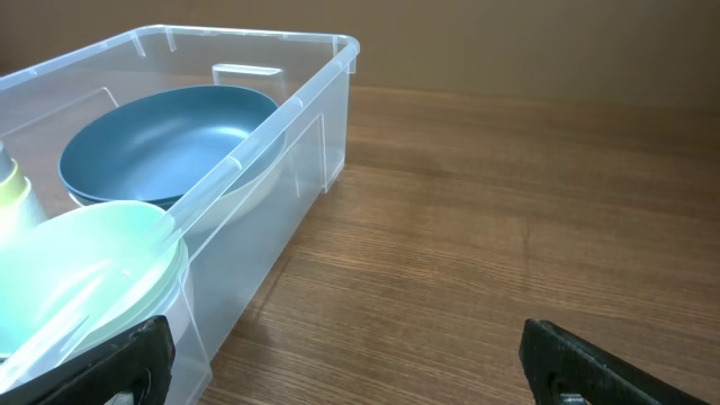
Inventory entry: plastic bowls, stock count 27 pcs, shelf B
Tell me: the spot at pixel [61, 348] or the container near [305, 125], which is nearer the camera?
The spot at pixel [61, 348].
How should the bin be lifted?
Keep it level, with both sides supported.
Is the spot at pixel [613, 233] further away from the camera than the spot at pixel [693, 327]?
Yes.
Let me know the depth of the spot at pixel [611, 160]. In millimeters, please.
422 mm.
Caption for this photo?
A clear plastic bin of dishes sits on a wooden surface.
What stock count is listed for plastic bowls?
27 pcs
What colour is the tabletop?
The tabletop is brown.
